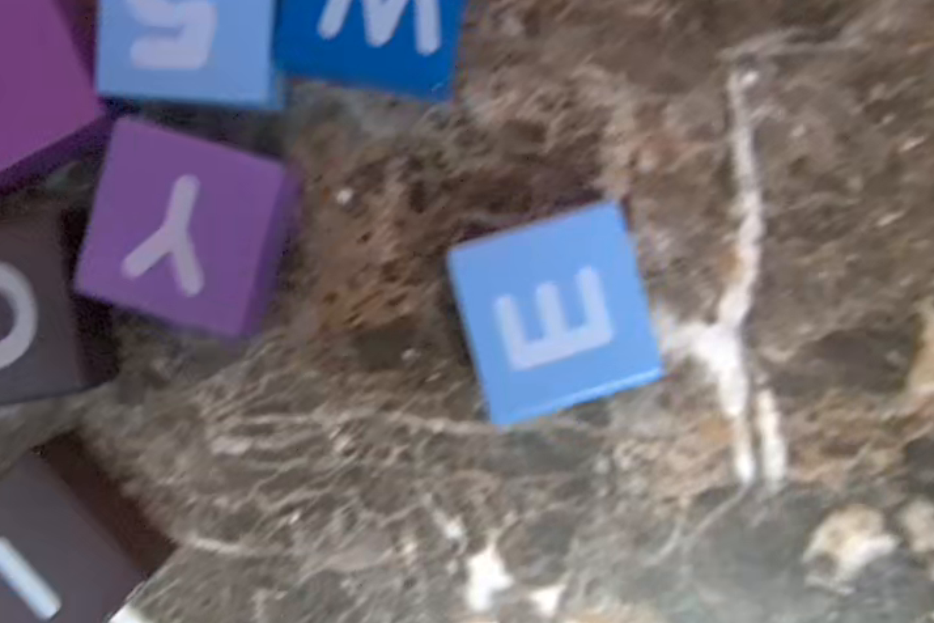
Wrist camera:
Q: Teleop here, how wide is the blue block @ (546,279) so I can set the jaws?
A: 1.2in
Q: How far from the camera would you say the blue block @ (546,279) is?
A: 5.8in
